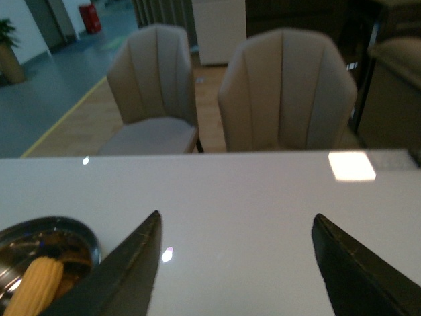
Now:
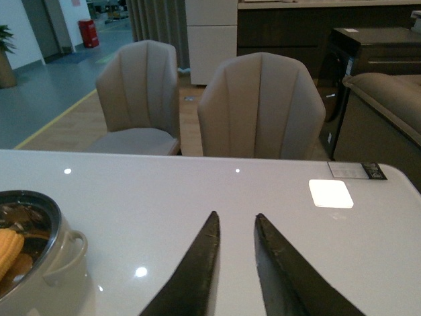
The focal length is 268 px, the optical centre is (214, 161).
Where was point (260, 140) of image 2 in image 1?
[284, 125]
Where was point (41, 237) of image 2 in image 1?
[79, 260]
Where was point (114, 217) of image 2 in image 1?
hidden
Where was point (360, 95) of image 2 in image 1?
[388, 65]
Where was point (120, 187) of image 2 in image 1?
[149, 193]
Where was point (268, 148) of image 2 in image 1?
[294, 132]
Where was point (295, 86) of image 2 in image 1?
[322, 64]
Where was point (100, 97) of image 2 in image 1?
[112, 89]
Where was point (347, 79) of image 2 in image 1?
[372, 48]
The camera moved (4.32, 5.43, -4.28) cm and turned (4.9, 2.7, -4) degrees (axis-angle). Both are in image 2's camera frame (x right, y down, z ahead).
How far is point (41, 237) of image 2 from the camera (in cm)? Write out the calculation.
In image 1: (79, 260)
Lens distortion: small
With the camera's turn undone = (79, 260) rotated by (-4.9, -2.7, 4) degrees = (50, 279)
Shift in y = 279 - 237 = 42 px
Pixels from centre = 279 - 161 = 118 px
Depth = (focal length * move down - pixels from centre * move ahead) / shift = (268 * 5.43 - 118 * (-4.28)) / 42 = (1455.24 - (-505.04)) / 42 = 1960.28 / 42 = 46.7 cm
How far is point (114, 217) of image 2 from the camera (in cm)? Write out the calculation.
In image 1: hidden, so can't triangulate
Estimated depth: about 59.5 cm
